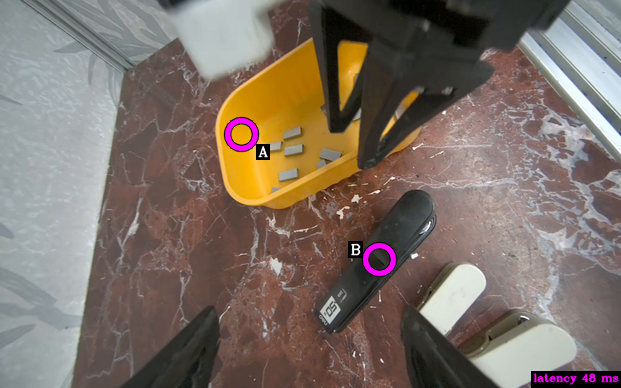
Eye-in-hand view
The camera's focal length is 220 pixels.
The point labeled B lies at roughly 0.183 m from the camera.
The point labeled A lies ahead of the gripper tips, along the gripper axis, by 0.258 m.
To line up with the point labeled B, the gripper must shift right.
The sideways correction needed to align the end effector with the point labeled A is 0.094 m to the left.
